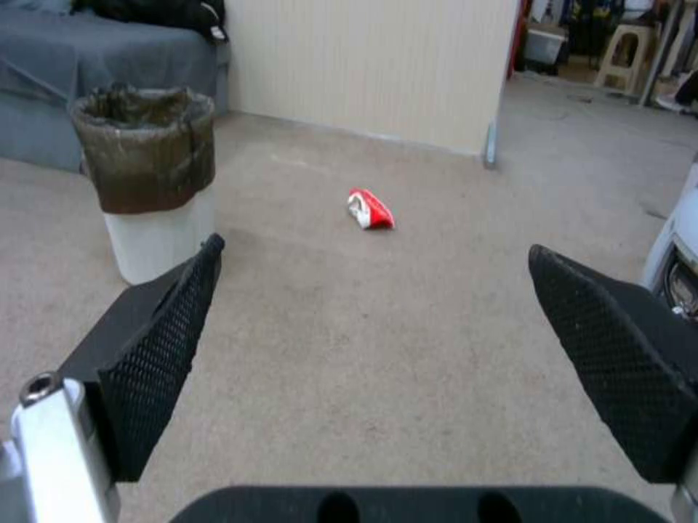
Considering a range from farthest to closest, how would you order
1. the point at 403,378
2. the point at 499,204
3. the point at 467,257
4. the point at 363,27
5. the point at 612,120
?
1. the point at 612,120
2. the point at 363,27
3. the point at 499,204
4. the point at 467,257
5. the point at 403,378

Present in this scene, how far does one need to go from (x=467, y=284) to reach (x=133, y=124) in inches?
30.32

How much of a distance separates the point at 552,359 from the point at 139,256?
77.8cm

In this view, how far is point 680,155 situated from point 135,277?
248.4cm

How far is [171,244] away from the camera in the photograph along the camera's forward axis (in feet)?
2.202

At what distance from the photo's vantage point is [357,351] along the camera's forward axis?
0.620 metres

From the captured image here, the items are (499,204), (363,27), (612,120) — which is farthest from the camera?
(612,120)

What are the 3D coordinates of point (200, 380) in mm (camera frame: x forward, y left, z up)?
(549, 233, -138)

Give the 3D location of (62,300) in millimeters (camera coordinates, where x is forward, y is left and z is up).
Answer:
(659, 541, -54)

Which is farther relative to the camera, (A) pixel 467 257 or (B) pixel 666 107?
(B) pixel 666 107

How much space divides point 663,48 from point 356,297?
3617 mm

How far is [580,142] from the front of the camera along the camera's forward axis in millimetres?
1842

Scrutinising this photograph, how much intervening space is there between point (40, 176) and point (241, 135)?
0.656 m

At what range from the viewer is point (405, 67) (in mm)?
1466

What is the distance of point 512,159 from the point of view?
152.9 centimetres

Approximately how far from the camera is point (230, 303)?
0.689 metres

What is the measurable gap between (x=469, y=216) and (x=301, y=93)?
2.996ft

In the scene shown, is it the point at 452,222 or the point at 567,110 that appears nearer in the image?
the point at 452,222

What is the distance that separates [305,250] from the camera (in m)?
0.850

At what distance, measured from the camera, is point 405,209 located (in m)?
1.066

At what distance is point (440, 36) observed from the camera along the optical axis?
4.593 feet

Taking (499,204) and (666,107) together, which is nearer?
(499,204)

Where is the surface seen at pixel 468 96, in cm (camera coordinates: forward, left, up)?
(145.1, -48.8, 51.3)
